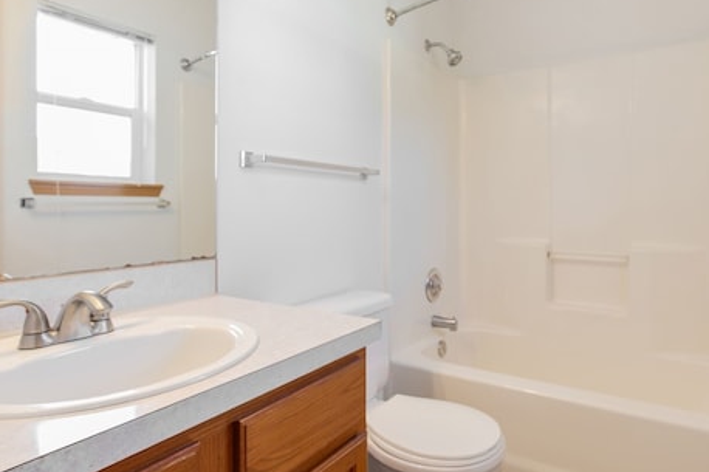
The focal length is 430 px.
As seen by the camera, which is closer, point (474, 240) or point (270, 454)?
point (270, 454)

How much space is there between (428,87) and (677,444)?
1.88 m

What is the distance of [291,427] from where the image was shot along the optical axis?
0.77 m

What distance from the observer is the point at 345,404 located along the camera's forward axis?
89cm

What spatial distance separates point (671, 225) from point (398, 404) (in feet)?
5.30

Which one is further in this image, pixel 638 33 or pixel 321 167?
pixel 638 33

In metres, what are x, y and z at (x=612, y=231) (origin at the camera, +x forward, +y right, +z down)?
(2.15, 1.35, -0.03)

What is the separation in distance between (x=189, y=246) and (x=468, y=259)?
5.95ft

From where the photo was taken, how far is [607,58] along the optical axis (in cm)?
211

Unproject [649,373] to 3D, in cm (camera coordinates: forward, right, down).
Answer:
(205, 145, 67)

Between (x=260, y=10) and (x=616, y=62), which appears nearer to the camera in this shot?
(x=260, y=10)

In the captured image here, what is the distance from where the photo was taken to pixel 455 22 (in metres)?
2.54

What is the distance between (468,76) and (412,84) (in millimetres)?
615

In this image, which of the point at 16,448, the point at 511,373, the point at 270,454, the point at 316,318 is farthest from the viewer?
the point at 511,373

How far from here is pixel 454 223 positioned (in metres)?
2.59

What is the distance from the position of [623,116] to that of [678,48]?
392 mm

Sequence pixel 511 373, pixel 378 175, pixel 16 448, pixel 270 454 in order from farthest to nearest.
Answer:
pixel 511 373
pixel 378 175
pixel 270 454
pixel 16 448

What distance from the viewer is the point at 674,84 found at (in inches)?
76.8

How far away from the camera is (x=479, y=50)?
2515mm

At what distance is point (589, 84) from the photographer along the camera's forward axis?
7.12 ft

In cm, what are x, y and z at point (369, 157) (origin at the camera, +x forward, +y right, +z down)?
(192, 7, -36)

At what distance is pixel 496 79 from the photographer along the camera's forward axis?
2479 millimetres

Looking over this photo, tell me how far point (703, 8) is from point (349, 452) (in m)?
2.44
